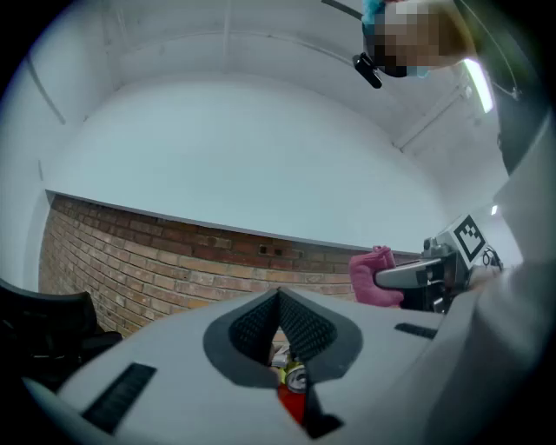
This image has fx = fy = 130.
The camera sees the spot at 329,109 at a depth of 0.948 metres.
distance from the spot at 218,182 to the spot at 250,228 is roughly 0.243 metres
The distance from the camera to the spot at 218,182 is 0.515 metres.
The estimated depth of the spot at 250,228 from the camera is 0.499 metres.
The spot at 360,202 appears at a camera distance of 0.674 metres.
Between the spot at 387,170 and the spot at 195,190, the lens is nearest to the spot at 195,190.
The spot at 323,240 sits 0.558 metres from the camera.
